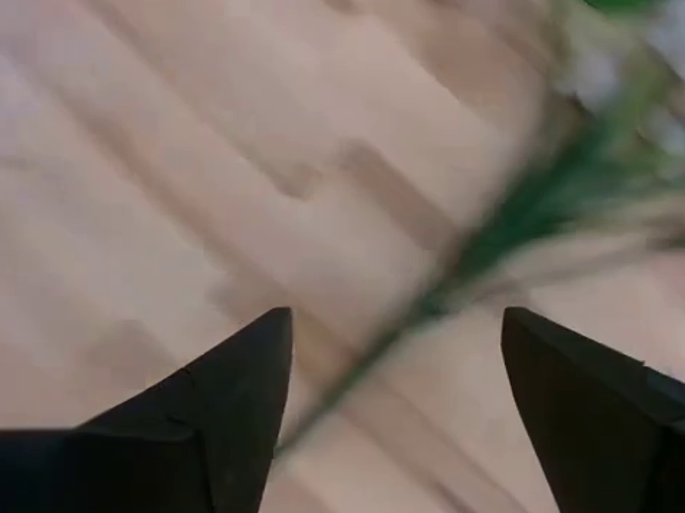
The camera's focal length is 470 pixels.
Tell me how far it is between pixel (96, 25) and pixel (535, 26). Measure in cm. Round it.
22 centimeters

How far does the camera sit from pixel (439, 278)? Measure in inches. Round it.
9 inches

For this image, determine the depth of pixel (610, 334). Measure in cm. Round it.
22 centimeters

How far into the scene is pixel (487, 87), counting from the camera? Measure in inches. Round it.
9 inches

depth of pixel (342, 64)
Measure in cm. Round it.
23 centimeters

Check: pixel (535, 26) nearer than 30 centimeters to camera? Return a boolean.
true

